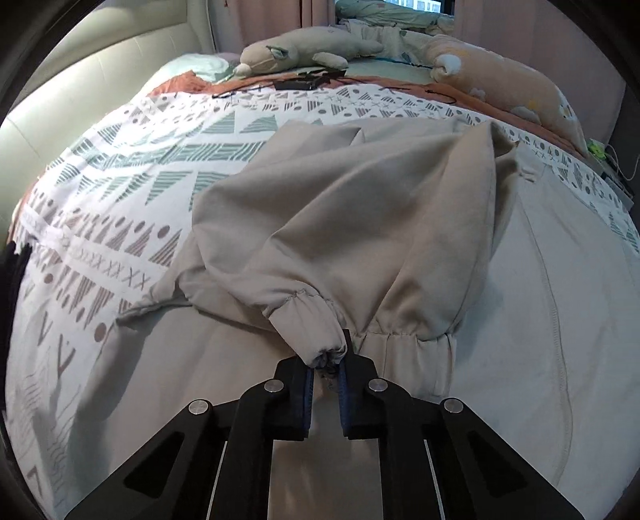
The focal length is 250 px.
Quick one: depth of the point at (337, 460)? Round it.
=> It's about 10 cm away.
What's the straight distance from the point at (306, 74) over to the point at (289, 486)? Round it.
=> 86 cm or so.
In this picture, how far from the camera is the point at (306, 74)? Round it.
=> Approximately 56 cm.
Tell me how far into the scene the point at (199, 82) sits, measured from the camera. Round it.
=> Depth: 60 cm.
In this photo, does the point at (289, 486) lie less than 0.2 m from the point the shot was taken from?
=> yep
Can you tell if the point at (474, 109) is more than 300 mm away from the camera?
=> yep
